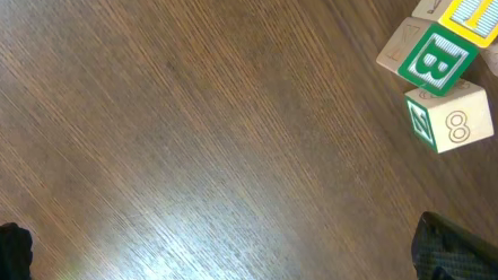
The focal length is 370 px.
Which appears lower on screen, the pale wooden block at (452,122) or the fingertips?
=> the fingertips
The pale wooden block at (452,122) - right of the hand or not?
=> yes
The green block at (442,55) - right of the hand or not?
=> yes
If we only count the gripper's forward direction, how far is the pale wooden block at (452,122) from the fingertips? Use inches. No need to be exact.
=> 4 inches
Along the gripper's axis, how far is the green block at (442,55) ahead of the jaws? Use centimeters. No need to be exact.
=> 11 centimeters
